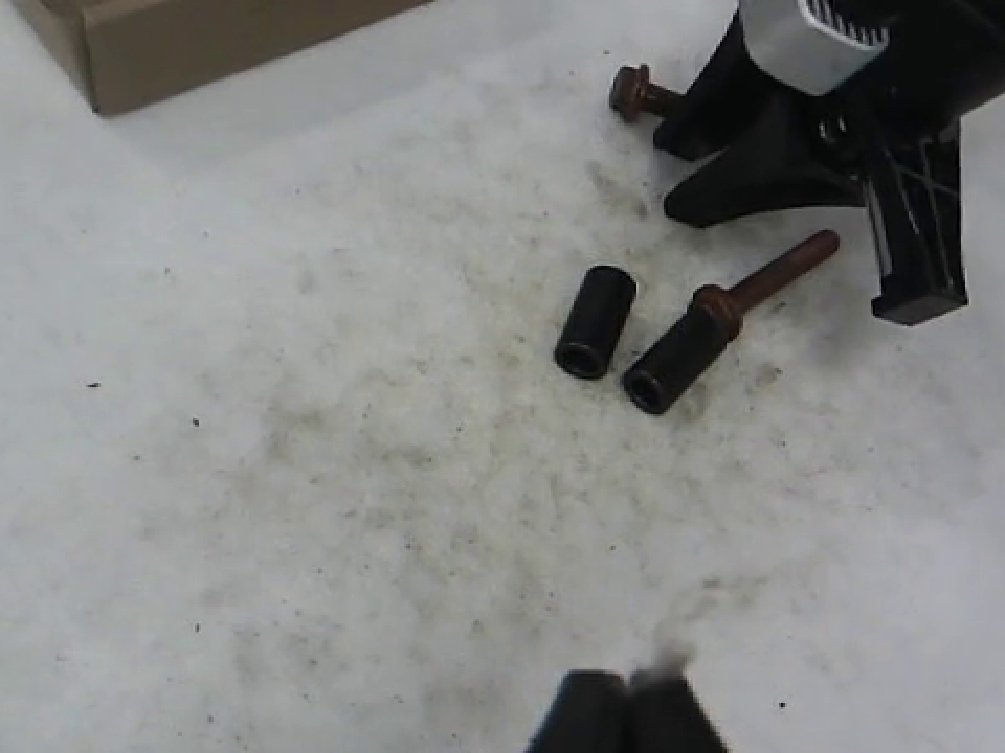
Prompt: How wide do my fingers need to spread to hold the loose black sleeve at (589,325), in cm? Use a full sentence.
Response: The width across the loose black sleeve at (589,325) works out to 1.7 cm.

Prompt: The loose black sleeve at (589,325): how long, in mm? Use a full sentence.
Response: The physical length of the loose black sleeve at (589,325) comes to roughly 38 mm.

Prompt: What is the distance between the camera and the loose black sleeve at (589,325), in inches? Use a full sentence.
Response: In camera coordinates, the loose black sleeve at (589,325) has a depth of 12.6 in.

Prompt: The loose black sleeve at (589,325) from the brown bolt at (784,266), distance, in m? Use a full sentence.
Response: A straight line from the loose black sleeve at (589,325) to the brown bolt at (784,266) would be 0.083 m long.

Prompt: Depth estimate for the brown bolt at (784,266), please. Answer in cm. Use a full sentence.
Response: The camera sees the brown bolt at (784,266) at a depth of 36.1 cm.

